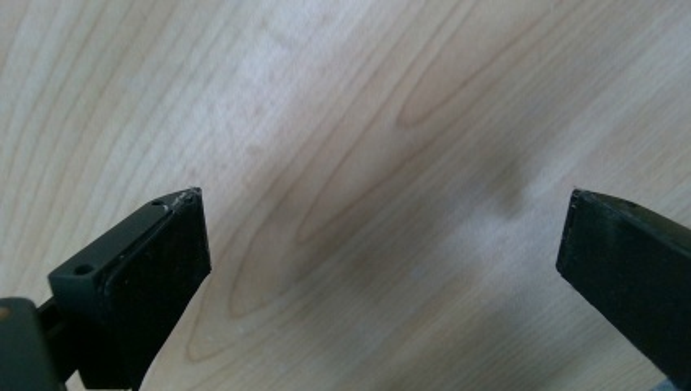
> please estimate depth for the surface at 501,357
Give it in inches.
4.8 in
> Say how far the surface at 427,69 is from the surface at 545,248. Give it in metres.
0.067 m
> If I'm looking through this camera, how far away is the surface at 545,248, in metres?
0.111 m
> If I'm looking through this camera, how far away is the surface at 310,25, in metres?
0.099 m
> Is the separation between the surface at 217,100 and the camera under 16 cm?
yep
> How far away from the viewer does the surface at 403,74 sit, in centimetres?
10.1 cm
